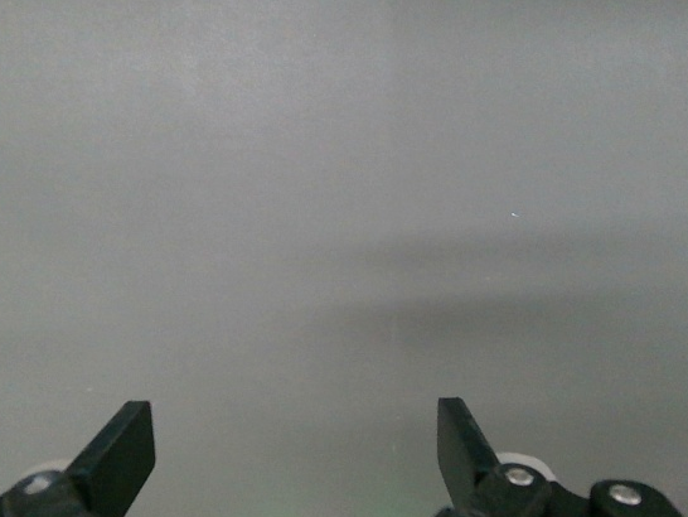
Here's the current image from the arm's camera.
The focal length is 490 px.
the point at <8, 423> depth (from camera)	61.0 centimetres
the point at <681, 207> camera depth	55.5 centimetres
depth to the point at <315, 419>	61.6 centimetres
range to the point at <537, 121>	52.7 centimetres
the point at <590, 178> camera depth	54.4 centimetres
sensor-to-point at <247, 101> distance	51.5 centimetres
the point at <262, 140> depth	52.6 centimetres
